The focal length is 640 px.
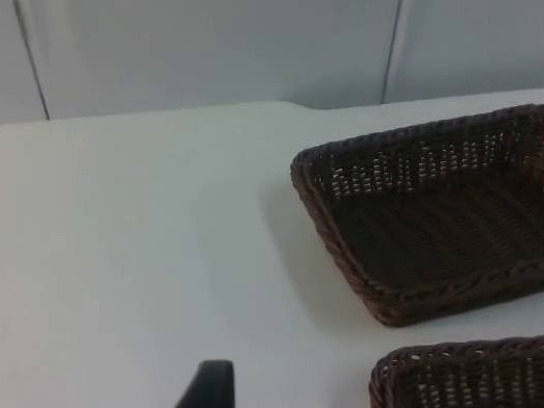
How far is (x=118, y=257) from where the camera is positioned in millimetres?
569

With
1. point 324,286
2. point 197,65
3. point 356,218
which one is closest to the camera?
point 324,286

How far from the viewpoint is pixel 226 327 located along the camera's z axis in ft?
1.697

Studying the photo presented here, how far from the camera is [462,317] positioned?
53.3 cm

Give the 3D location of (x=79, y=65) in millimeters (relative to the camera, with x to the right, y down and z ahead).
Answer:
(-205, -148, 683)

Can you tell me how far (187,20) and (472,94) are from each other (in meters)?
0.377

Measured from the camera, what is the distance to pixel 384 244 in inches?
22.50

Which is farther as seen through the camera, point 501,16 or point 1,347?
point 501,16

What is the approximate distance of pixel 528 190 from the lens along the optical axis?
0.633 m

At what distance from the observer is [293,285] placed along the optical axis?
55.2 centimetres

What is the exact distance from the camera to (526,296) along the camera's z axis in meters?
0.544

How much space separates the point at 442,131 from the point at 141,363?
34.6cm

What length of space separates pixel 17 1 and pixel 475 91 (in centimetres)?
54.3

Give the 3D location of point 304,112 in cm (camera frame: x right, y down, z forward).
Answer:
(3.7, -10.5, 74.3)

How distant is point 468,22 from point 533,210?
25.6 centimetres

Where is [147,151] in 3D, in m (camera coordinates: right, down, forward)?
(-0.134, -0.056, 0.682)

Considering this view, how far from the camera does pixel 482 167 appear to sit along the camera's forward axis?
0.643m

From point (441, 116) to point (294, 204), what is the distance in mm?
232

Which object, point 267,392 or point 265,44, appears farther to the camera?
point 265,44

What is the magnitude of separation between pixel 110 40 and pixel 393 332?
41.2cm

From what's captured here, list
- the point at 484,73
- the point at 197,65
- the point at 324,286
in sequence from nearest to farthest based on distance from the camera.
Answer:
the point at 324,286 < the point at 197,65 < the point at 484,73

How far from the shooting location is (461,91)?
81.7 centimetres

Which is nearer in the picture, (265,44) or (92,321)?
(92,321)
